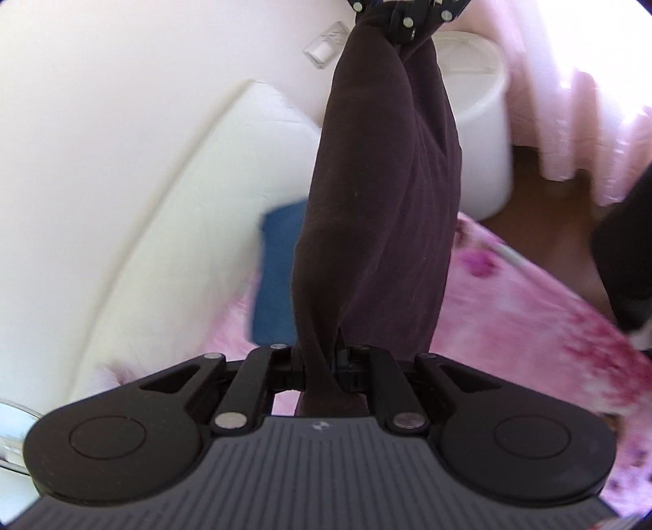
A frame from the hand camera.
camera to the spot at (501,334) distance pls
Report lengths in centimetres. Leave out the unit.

37.3

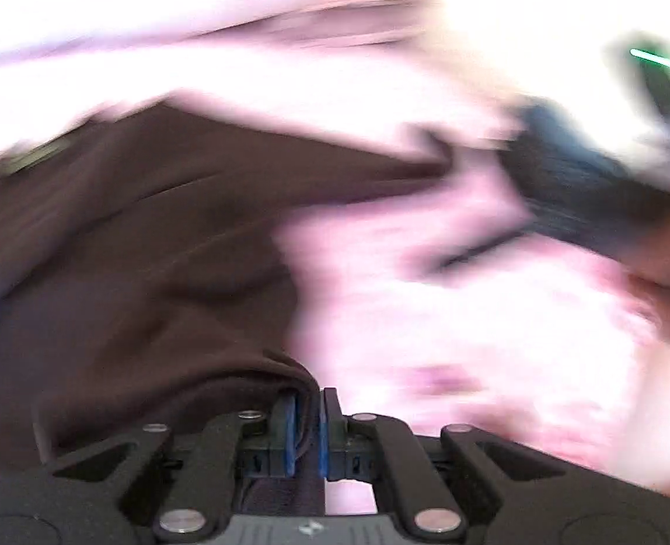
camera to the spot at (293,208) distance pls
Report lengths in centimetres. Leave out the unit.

43.1

